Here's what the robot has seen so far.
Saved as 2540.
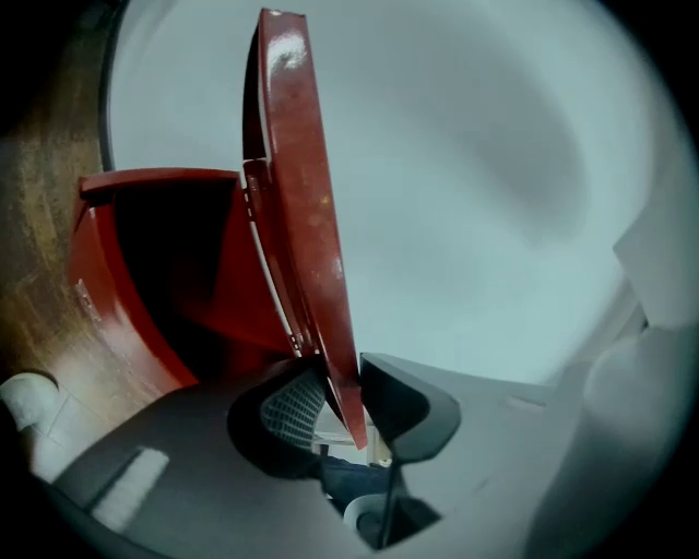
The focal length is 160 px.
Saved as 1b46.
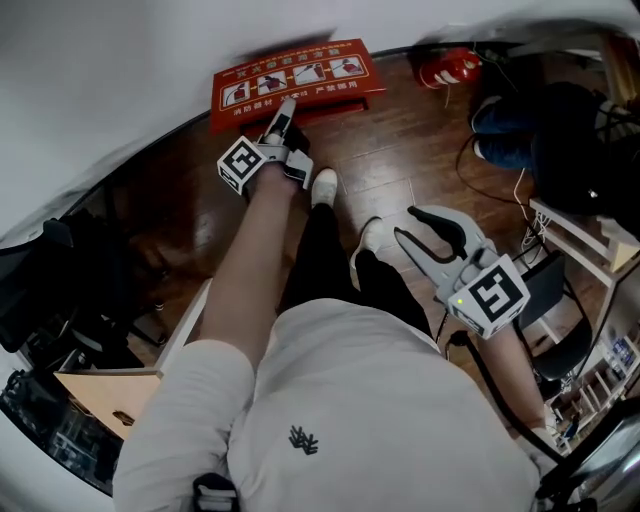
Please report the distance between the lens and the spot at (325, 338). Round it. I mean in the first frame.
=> The camera's distance to the spot at (325, 338) comes out to 6 cm.
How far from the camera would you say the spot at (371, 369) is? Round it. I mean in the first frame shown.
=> The spot at (371, 369) appears at a camera distance of 7 cm.
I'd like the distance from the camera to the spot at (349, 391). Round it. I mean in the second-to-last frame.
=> The estimated depth of the spot at (349, 391) from the camera is 8 cm.
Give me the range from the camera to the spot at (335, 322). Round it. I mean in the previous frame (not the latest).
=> The camera's distance to the spot at (335, 322) comes out to 6 cm.
